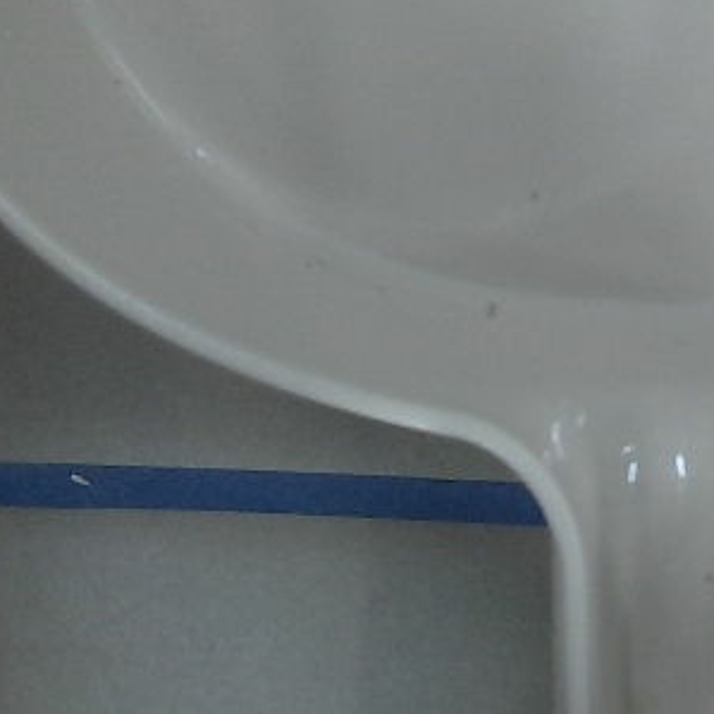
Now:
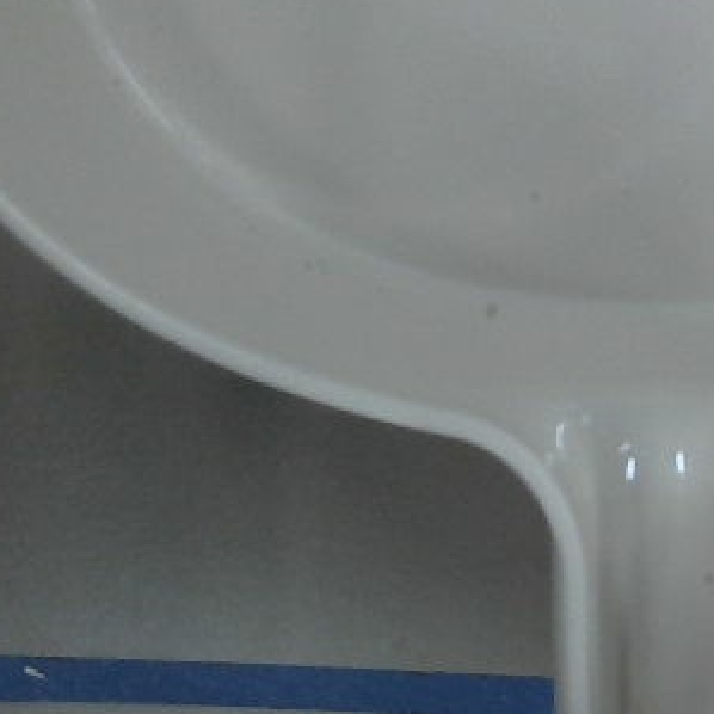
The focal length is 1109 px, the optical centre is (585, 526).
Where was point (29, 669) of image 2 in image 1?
[76, 477]
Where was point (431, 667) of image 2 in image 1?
[451, 475]
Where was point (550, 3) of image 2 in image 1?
out of view
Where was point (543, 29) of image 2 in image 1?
out of view
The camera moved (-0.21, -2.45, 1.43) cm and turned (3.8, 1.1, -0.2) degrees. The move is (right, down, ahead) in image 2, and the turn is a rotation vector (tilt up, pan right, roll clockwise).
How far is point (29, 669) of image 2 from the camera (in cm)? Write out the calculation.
In image 1: (76, 477)
Lens distortion: small
With the camera's turn undone = (76, 477) rotated by (-3.8, -1.1, 0.2) degrees = (50, 549)
Parallax in y = 549 − 669 = -120 px
Pixels from centre = 549 − 526 = 23 px
Depth = (focal length × move down − pixels from centre × move ahead) / parallax = (1109 × (-2.45) − 23 × 1.43) / (-120) = (-2717.05 − 32.89) / (-120) = -2749.94 / (-120) = 22.9 cm
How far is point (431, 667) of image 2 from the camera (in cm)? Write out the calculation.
In image 1: (451, 475)
Lens distortion: small
With the camera's turn undone = (451, 475) rotated by (-3.8, -1.1, 0.2) degrees = (430, 548)
Parallax in y = 548 − 667 = -119 px
Pixels from centre = 548 − 526 = 22 px
Depth = (focal length × move down − pixels from centre × move ahead) / parallax = (1109 × (-2.45) − 22 × 1.43) / (-119) = (-2717.05 − 31.46) / (-119) = -2748.51 / (-119) = 23.1 cm
